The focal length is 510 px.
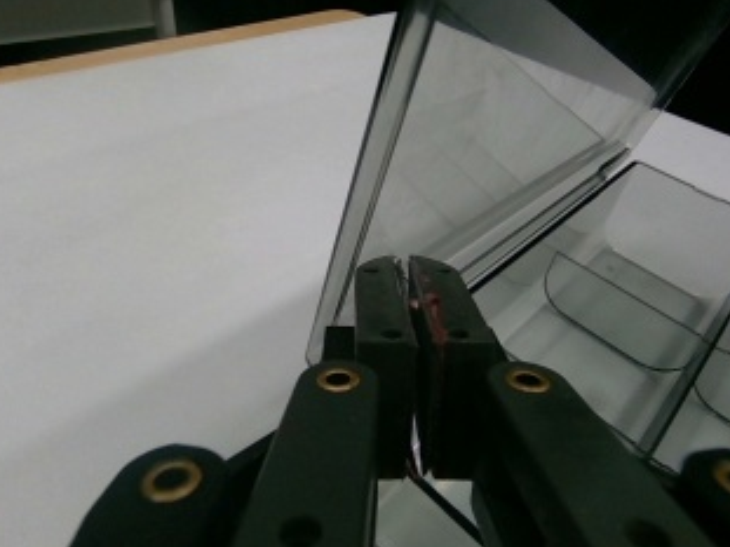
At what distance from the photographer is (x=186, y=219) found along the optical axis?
0.727 ft

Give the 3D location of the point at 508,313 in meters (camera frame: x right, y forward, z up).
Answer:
(0.057, 0.206, -0.016)

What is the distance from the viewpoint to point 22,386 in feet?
0.50

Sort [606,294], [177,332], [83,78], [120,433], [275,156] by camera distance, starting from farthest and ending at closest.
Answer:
[83,78], [275,156], [606,294], [177,332], [120,433]

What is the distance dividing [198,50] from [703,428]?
0.37m

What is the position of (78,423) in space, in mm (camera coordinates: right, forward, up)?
(-85, 147, -44)

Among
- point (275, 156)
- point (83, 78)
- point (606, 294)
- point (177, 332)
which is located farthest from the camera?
point (83, 78)

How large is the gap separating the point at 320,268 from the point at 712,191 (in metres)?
0.25

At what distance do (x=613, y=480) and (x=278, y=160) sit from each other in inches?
9.43

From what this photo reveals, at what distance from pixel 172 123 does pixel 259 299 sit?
144 mm

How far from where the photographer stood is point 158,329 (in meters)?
0.18

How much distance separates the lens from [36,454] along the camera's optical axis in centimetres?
13.9

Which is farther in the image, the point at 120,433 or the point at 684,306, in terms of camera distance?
the point at 684,306

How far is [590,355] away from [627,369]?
0.01 meters

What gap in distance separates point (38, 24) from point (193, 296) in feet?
5.37

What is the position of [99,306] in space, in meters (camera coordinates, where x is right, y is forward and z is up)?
(-0.096, 0.180, -0.012)

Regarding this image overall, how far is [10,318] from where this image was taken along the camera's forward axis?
0.562 ft

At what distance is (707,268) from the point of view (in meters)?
0.22

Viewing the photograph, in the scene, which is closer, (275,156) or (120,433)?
(120,433)

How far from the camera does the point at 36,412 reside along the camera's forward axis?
0.486 ft

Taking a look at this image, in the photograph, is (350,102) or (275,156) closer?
(275,156)

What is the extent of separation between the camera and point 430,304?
0.09 meters

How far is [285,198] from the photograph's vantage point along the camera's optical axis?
243 mm
